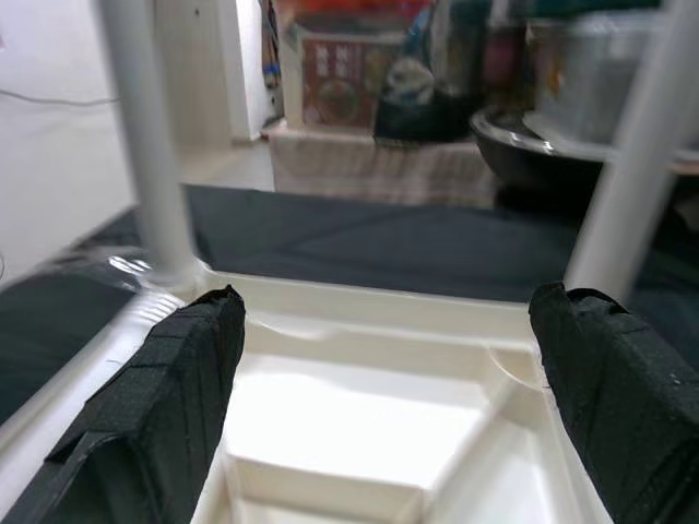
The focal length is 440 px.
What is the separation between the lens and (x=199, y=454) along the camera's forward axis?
0.077m

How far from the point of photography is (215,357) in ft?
0.280

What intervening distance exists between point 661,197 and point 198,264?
33.6 centimetres

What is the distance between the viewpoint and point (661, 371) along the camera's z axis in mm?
67

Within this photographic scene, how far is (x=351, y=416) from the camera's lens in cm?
28.3

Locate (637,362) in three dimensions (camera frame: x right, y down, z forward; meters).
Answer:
(0.045, 0.016, 0.069)

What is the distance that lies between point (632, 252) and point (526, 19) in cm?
49.1

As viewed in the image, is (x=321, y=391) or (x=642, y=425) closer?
(x=642, y=425)

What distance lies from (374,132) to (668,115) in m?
0.743

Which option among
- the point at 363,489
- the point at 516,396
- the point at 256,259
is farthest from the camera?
the point at 256,259

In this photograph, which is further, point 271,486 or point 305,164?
point 305,164

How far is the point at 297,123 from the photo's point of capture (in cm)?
100.9

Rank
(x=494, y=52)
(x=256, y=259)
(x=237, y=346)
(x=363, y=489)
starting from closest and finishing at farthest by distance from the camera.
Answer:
(x=237, y=346) → (x=363, y=489) → (x=256, y=259) → (x=494, y=52)

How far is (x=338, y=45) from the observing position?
0.913 metres

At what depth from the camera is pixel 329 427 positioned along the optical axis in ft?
0.900

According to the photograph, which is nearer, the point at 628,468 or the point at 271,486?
the point at 628,468

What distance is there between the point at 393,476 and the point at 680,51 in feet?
0.895

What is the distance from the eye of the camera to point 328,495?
8.37 inches

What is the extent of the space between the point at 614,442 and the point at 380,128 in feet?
3.001

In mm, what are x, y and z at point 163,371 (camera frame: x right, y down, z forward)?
(-29, 18, 69)

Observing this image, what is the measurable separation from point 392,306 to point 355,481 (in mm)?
149

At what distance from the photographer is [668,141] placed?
0.813 feet

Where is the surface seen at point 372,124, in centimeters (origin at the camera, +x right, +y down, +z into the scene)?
(4.6, -28.8, 95.6)
